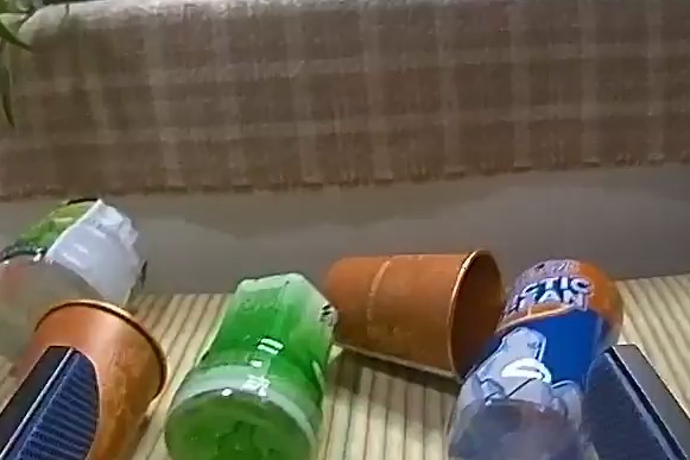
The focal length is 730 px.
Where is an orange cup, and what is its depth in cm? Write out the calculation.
Pixel: (425, 308)
Opposite edges: (411, 255), (417, 368)
Span in the image = √((417 - 411)² + (368 - 255)²) = 113 px
Physical span ≈ 5.8 cm
Depth = focal length × physical span / span in the image = 730 × 5.8 / 113 = 37.5 cm
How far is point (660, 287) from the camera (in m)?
0.45
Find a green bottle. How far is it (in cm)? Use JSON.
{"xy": [247, 409], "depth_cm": 27.4}
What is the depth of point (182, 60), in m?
0.47
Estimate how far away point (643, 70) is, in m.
0.46
